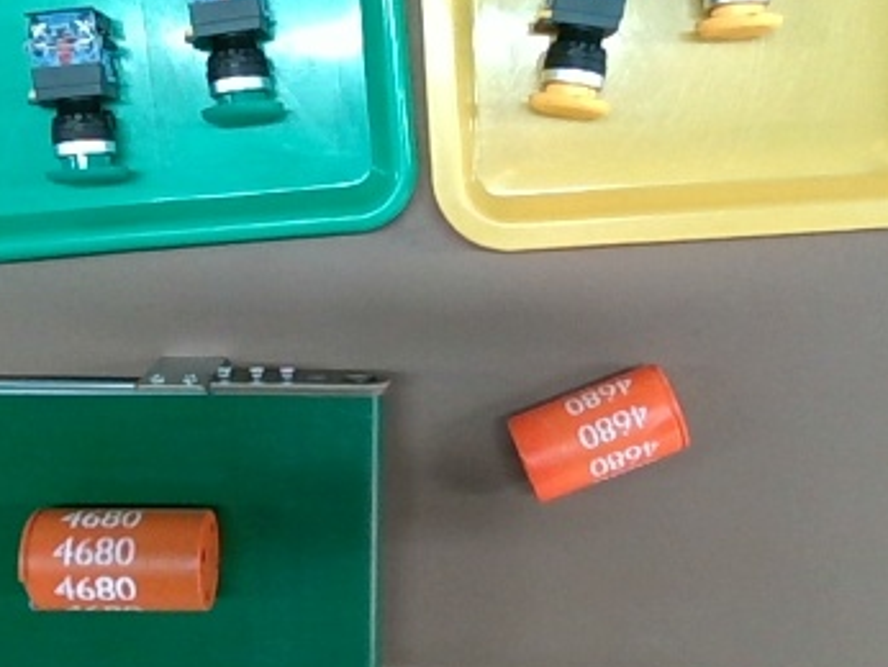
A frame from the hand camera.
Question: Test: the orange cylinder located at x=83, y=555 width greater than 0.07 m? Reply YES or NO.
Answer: NO.

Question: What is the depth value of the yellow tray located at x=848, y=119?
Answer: Approximately 0.487 m.

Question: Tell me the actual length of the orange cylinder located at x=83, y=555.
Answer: Approximately 0.088 m.

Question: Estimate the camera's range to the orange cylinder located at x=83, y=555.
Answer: Approximately 0.440 m.

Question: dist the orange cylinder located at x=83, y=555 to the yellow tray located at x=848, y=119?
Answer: Approximately 0.420 m.

